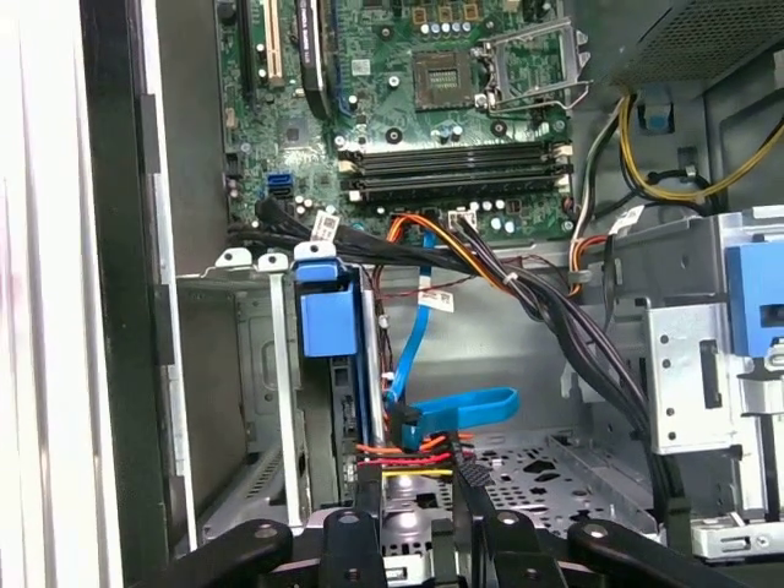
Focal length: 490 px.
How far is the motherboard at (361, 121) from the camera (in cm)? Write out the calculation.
Actual span ≈ 24.6 cm
Opposite edges: (224, 121), (569, 121)
Span in the image = 569 - 224 = 345 px
Depth = focal length × actual span / span in the image = 490 × 24.6 / 345 = 34.9 cm
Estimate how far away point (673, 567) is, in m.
0.097
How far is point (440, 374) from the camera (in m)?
0.365
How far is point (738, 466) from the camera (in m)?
0.204
